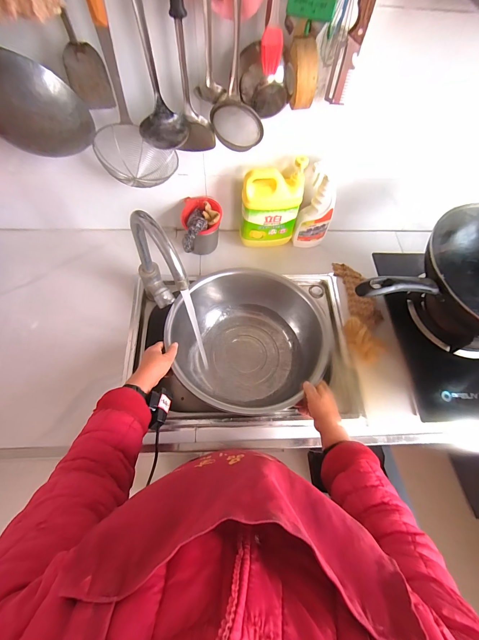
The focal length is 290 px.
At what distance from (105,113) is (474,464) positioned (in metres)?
1.618

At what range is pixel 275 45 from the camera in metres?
0.422

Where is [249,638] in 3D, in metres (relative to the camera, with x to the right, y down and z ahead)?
(0.005, 0.162, 0.146)

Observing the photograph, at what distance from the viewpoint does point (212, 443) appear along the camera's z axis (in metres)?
0.599

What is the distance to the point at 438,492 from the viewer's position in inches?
49.48

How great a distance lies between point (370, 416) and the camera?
24.76 inches

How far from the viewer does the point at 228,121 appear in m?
0.524

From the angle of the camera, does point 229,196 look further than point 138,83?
Yes

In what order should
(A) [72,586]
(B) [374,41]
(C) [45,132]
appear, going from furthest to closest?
1. (B) [374,41]
2. (C) [45,132]
3. (A) [72,586]

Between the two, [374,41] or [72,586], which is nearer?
[72,586]

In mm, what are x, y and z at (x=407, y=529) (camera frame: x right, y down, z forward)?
(204, 253, 347)

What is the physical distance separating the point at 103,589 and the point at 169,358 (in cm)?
43.6

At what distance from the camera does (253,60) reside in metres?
0.460

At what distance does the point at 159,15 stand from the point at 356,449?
75.4 cm

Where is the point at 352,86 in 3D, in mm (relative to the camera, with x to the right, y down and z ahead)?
(251, -520, 637)

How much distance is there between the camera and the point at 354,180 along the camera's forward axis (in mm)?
747

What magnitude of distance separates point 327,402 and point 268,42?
578 millimetres

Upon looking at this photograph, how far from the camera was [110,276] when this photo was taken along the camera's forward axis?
81.8cm

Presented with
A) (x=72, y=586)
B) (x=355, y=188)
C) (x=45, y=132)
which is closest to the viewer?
(x=72, y=586)

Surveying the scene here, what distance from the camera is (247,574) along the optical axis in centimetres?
17.3

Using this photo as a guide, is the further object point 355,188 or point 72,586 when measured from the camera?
point 355,188

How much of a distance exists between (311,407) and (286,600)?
1.255ft

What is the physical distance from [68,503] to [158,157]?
0.618m
